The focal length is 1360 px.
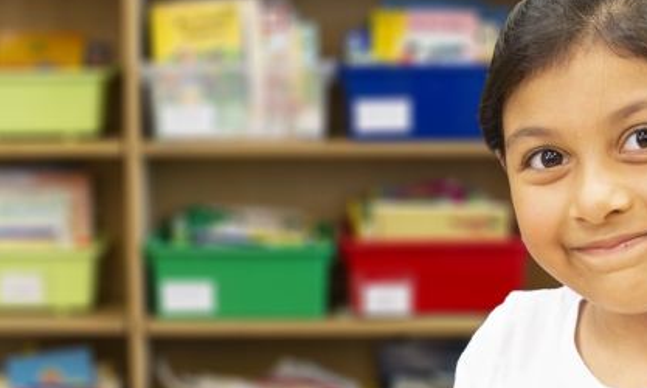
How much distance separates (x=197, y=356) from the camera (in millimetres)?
3128

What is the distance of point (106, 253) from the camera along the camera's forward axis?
3.11 metres

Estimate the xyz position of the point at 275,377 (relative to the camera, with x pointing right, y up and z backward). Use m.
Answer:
(-0.11, -0.40, -2.99)

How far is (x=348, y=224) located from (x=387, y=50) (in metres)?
0.43

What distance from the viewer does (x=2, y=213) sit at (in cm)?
298

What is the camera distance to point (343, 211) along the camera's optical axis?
3093 millimetres

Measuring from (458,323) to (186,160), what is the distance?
0.73 m

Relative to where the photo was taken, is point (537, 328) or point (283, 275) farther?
point (283, 275)

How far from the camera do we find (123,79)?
3003 millimetres

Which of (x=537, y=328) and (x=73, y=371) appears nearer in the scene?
(x=537, y=328)

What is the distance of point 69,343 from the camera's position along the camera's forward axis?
316 cm

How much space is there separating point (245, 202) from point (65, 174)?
40 cm

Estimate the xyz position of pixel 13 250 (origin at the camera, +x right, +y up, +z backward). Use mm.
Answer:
(-655, -121, -2907)

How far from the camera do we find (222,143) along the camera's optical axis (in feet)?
9.15

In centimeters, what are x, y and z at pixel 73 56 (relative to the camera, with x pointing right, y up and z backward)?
(-54, 30, -300)

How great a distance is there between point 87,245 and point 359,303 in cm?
60

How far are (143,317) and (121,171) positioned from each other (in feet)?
1.37

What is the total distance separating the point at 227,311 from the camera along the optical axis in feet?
9.33

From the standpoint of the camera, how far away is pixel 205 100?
9.21ft

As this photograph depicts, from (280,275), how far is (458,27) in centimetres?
63

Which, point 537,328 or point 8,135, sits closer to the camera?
point 537,328
